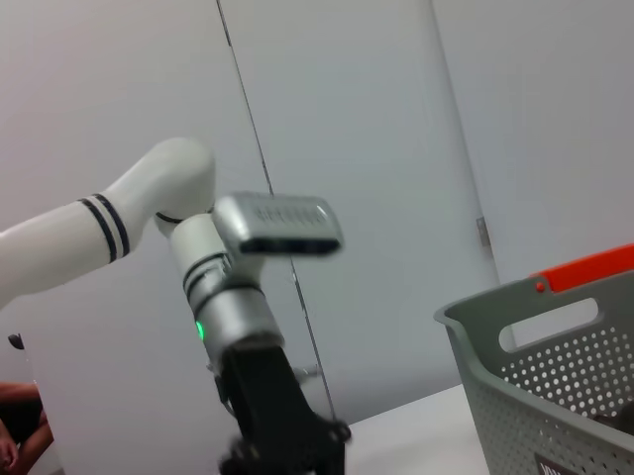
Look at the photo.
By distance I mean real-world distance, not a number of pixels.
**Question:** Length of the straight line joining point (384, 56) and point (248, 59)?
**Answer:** My estimate is 0.199 metres.

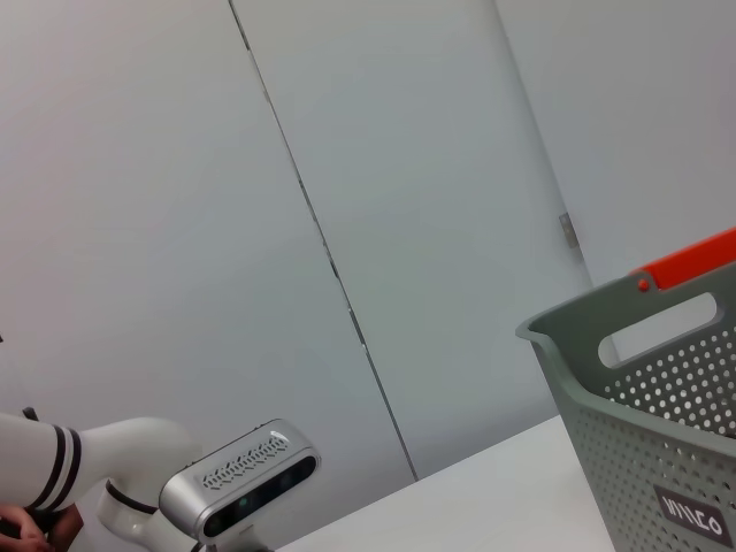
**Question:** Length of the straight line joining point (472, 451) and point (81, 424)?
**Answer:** My estimate is 0.490 metres.

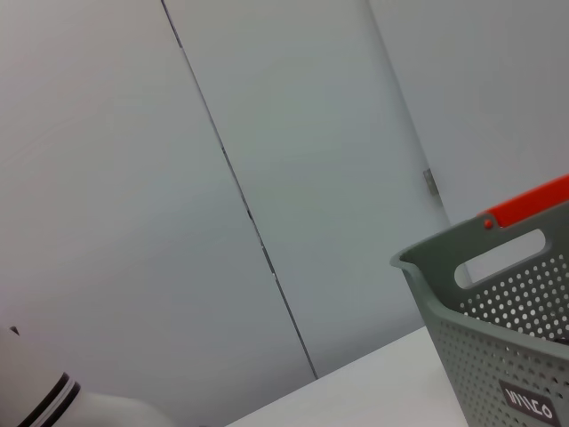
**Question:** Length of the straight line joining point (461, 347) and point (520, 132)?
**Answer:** My estimate is 0.352 metres.

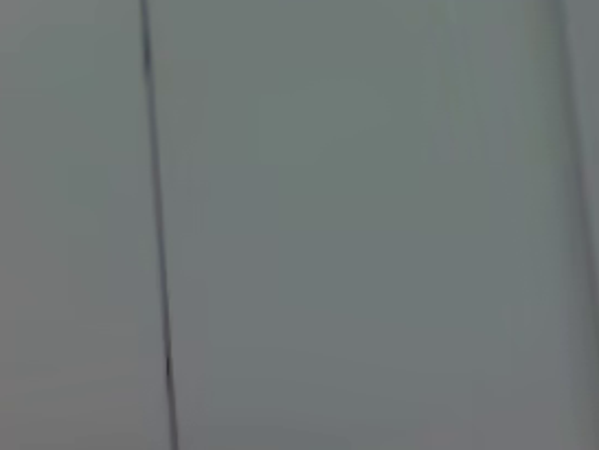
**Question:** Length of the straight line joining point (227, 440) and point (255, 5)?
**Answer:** My estimate is 0.297 metres.

